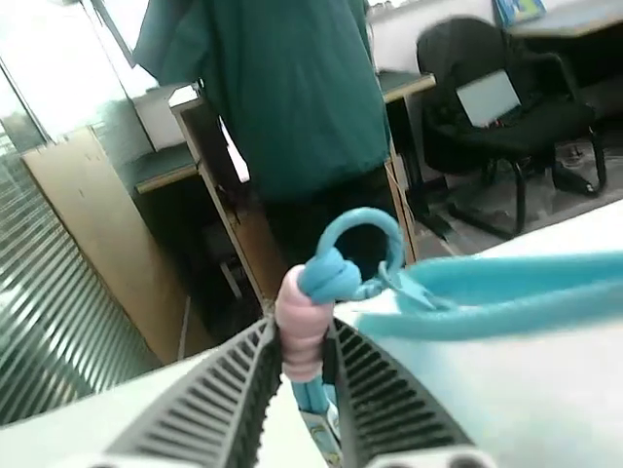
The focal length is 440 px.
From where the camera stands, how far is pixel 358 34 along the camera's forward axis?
975 millimetres

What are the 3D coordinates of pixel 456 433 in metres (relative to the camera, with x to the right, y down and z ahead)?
(0.027, 0.037, 0.083)

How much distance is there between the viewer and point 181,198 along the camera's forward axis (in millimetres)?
2045

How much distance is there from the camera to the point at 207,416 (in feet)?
0.287

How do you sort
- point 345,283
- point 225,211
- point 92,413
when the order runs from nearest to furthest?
point 345,283 < point 92,413 < point 225,211

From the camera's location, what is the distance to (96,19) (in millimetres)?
1903

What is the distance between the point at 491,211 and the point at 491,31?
84.4 cm

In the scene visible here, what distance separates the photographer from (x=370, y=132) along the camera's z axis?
1.050 meters

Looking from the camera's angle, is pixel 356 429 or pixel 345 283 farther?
pixel 345 283

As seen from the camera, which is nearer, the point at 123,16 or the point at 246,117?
the point at 246,117

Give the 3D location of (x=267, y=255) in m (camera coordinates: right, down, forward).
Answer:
(-0.160, 0.076, 1.531)

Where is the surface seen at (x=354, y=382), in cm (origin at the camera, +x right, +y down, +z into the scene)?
(1.0, 3.4, 10.2)

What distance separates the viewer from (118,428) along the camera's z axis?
0.474 metres

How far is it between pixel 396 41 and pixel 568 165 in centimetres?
104.5

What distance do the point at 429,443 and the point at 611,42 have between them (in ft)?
8.726

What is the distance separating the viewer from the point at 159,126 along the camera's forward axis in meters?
2.213

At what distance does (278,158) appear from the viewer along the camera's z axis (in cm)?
102.9

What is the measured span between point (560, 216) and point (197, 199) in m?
1.602

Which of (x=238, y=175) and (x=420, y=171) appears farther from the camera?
(x=420, y=171)

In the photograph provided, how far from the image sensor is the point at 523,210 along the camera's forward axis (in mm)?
1863

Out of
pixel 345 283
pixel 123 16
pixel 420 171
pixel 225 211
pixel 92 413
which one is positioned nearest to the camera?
pixel 345 283

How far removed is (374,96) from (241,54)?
12.66 inches

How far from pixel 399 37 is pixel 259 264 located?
4.593 feet
